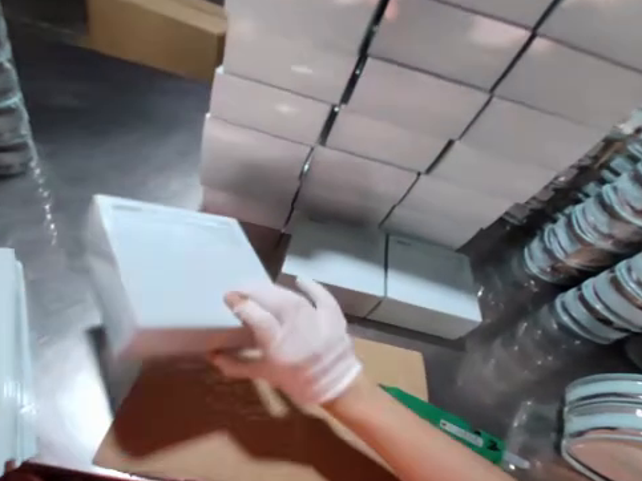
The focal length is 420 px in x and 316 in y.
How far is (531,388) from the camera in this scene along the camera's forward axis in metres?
0.769

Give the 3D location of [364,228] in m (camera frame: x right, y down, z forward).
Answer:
(0.065, -0.020, 0.666)

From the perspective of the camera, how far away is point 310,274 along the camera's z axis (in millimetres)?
536

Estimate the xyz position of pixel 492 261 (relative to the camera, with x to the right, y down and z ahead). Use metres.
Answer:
(0.379, 0.071, 0.978)

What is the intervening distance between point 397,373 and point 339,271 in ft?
0.616

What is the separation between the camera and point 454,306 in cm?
55.5

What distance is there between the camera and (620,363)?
707 mm

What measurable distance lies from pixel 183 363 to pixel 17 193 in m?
0.482

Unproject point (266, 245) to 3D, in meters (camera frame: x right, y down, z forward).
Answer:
(-0.091, 0.015, 0.707)

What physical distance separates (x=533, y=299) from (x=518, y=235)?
0.229 m

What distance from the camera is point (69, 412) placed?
0.351m

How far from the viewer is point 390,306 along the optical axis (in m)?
0.549

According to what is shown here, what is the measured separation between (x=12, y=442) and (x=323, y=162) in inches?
20.40

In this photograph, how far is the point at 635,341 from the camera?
0.700 metres

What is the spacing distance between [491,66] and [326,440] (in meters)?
0.521

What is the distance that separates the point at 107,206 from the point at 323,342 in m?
0.229

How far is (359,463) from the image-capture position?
394 mm

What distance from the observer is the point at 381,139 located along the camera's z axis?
55.2 cm
